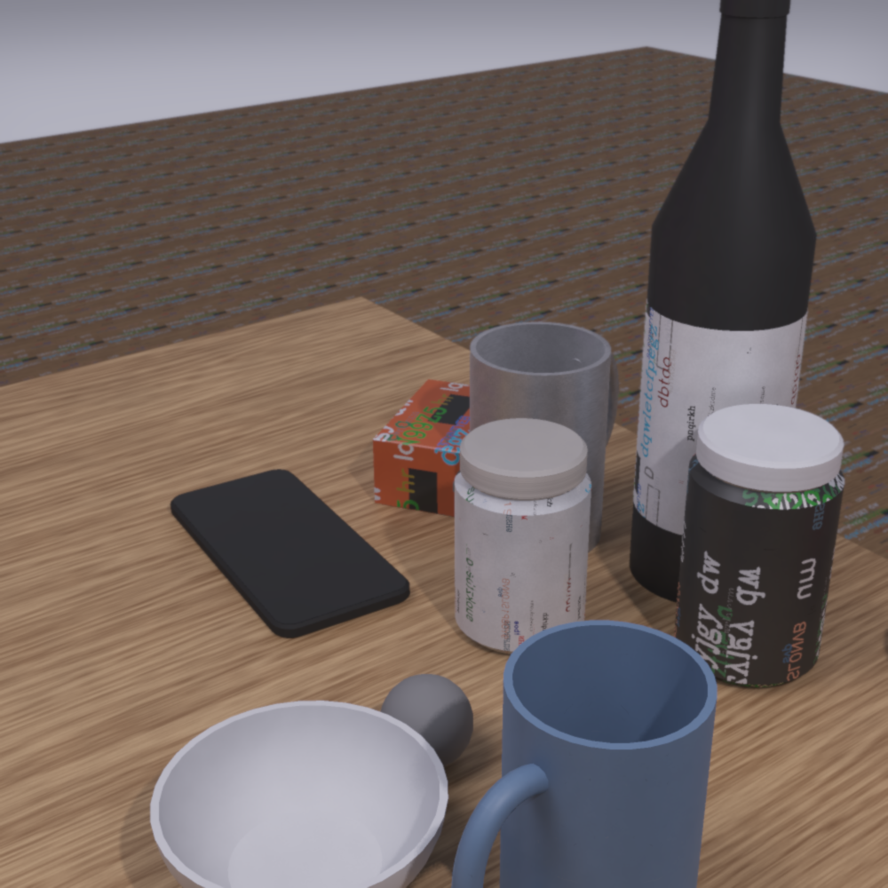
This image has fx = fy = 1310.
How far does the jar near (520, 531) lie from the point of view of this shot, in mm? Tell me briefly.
Around 592mm.
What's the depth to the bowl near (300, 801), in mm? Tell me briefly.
I'd estimate 529mm.
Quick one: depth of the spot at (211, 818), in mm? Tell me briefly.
It's roughly 511mm from the lens.
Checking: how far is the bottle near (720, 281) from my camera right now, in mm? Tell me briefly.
The bottle near (720, 281) sits about 589mm away.
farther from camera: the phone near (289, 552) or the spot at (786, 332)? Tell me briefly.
The phone near (289, 552), I'd say.
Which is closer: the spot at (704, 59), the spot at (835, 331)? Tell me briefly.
The spot at (835, 331) is nearer.
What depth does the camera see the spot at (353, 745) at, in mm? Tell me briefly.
533mm.
